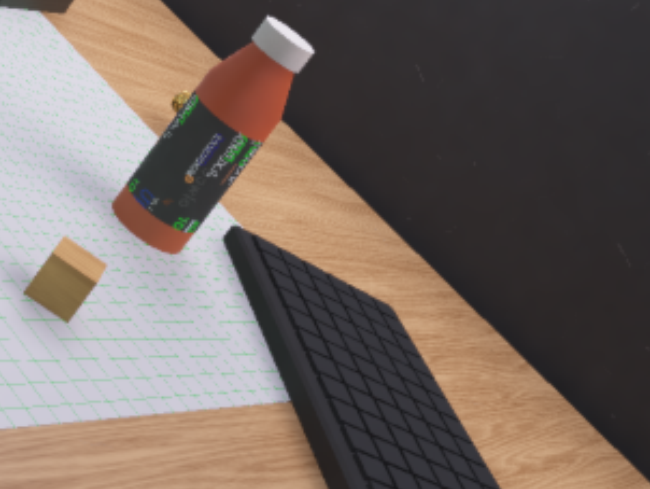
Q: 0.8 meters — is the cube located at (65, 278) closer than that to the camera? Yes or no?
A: Yes
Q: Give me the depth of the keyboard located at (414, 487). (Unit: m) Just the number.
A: 0.549
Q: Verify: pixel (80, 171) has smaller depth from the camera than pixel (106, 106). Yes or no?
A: Yes
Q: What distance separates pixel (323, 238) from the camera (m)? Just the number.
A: 0.843
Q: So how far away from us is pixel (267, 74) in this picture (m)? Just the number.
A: 0.599
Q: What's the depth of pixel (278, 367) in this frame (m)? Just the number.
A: 0.598
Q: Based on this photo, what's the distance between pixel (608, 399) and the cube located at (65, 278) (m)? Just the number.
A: 0.536
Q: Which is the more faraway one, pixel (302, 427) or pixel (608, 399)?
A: pixel (608, 399)
